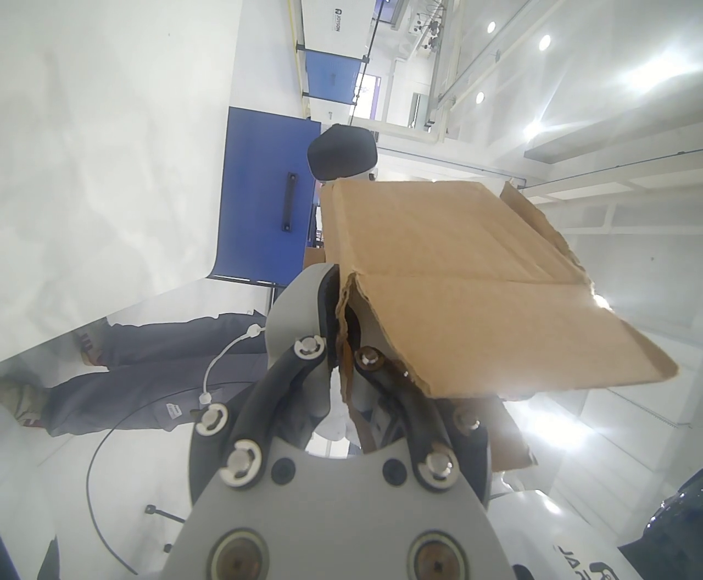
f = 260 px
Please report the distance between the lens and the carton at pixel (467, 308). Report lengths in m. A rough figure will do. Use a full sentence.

From where the picture was taken, the carton at pixel (467, 308) is about 0.09 m away.

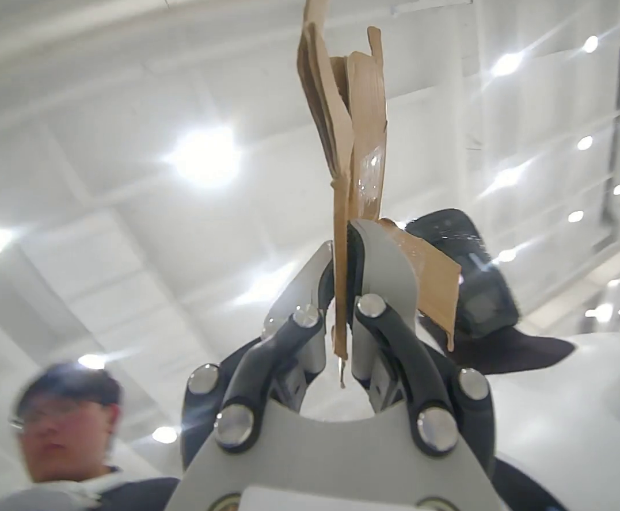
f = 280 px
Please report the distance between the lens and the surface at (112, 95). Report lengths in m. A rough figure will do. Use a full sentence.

From where the picture was taken, the surface at (112, 95) is about 2.94 m away.

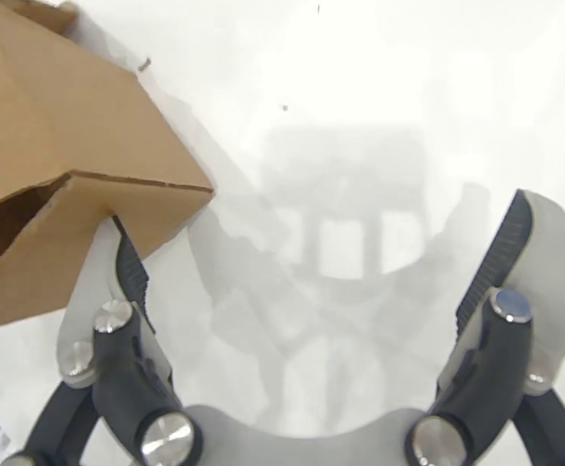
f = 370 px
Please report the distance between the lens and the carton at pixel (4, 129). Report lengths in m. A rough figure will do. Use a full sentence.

From where the picture was taken, the carton at pixel (4, 129) is about 0.09 m away.

